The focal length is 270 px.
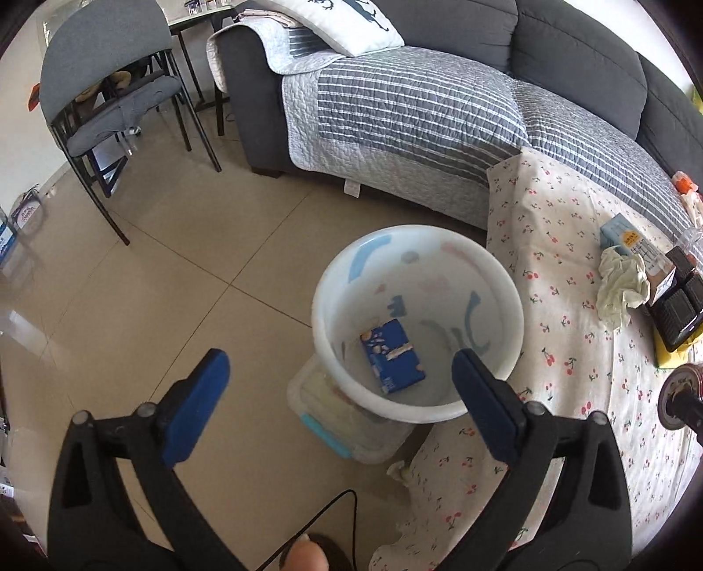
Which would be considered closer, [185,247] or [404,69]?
[404,69]

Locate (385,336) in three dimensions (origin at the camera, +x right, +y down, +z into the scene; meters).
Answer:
(0.062, 0.082, 0.363)

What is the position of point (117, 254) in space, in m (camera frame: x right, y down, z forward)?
(-0.772, -0.077, 0.697)

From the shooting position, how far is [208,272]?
63.0 cm

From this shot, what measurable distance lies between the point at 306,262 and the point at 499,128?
1.659ft

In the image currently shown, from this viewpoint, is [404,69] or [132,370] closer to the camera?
[404,69]

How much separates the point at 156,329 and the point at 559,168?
2.950 ft

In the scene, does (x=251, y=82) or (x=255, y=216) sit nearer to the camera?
(x=251, y=82)

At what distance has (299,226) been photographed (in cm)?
69.6

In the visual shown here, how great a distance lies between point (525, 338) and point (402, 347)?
0.186m

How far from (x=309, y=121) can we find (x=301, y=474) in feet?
2.402

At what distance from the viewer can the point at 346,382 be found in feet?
0.598

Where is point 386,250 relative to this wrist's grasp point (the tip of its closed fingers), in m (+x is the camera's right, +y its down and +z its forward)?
(0.048, -0.062, 0.148)

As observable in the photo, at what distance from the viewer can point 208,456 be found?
0.389 metres

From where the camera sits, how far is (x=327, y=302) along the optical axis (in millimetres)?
235

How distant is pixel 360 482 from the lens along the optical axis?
14.54 inches

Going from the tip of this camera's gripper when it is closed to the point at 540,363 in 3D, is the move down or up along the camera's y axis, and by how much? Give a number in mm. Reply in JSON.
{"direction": "down", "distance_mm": 35}

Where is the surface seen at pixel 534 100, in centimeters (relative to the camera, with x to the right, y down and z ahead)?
(49.2, -44.5, 43.8)

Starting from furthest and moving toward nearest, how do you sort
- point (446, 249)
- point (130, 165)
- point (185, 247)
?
point (130, 165), point (185, 247), point (446, 249)

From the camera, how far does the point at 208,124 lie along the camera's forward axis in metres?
1.222

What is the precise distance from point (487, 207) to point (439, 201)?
0.367 feet

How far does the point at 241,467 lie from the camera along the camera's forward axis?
383 millimetres

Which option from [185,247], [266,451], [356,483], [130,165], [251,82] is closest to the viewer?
[356,483]

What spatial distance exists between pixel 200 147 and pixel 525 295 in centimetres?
133.4

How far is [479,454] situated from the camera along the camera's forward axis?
16.8 centimetres

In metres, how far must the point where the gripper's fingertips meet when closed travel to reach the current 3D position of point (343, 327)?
0.172

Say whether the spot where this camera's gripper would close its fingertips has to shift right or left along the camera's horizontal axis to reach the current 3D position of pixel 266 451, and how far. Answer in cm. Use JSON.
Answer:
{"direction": "left", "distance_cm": 13.4}
